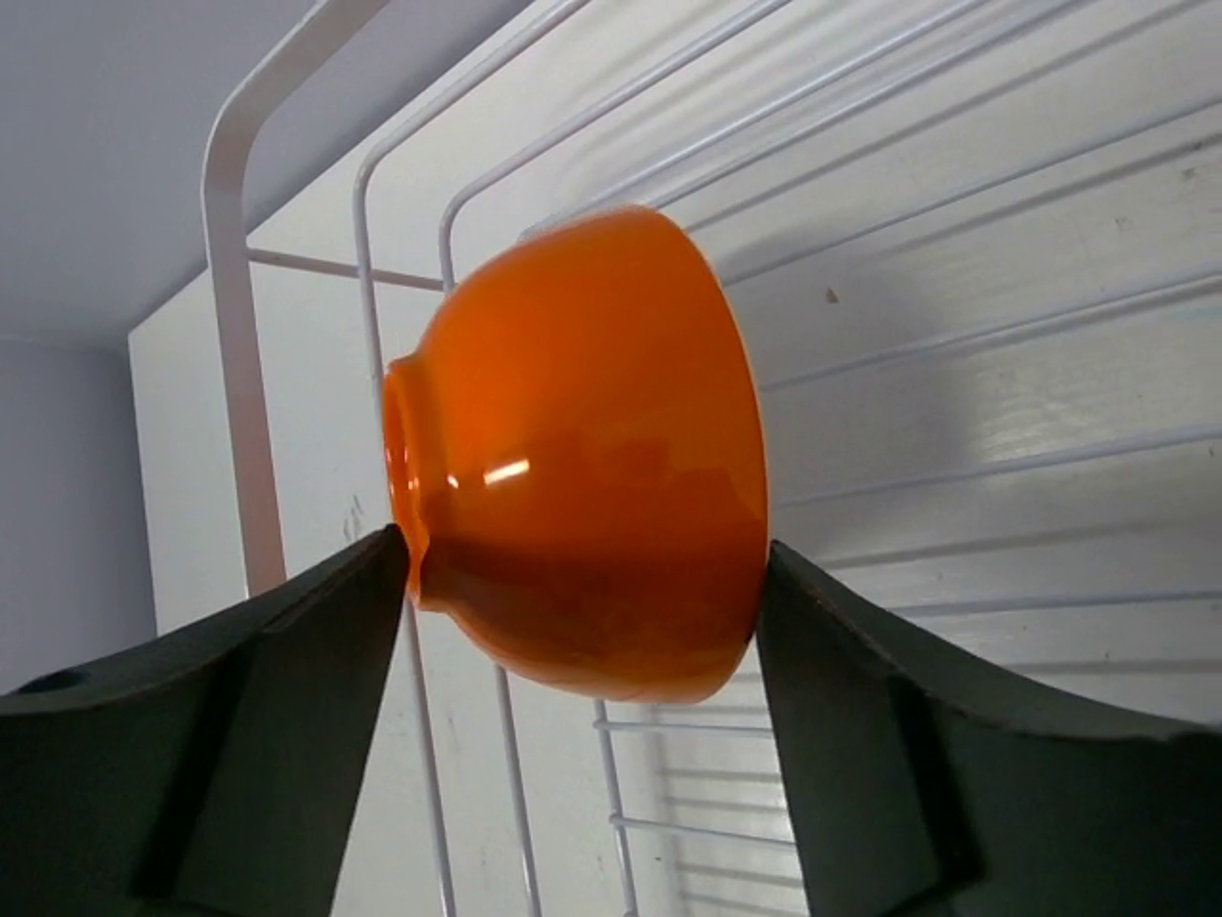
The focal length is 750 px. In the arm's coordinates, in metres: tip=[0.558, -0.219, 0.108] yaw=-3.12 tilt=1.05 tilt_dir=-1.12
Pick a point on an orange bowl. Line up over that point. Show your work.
Orange bowl: at (592, 459)
Going straight down, the gripper lands at: (578, 552)
Gap right in the picture: about 0.017 m
Gap up in the picture: about 0.018 m
Picture right, in the arm's axes = (cos(yaw), sin(yaw)) = (cos(-3.12), sin(-3.12)) = (-1.000, -0.022)
Picture up, in the arm's axes = (-sin(yaw), cos(yaw)) = (0.022, -1.000)
Move = gap right * picture right + gap up * picture up = 0.017 * (-1.000, -0.022) + 0.018 * (0.022, -1.000) = (-0.017, -0.018) m
Target = tip + move = (0.558, -0.219) + (-0.017, -0.018) = (0.541, -0.237) m
Length of the move = sqrt((-0.017)^2 + (-0.018)^2) = 0.025 m
Lined up to begin with (within 0.02 m)? 0.025 >= 0.02, so no
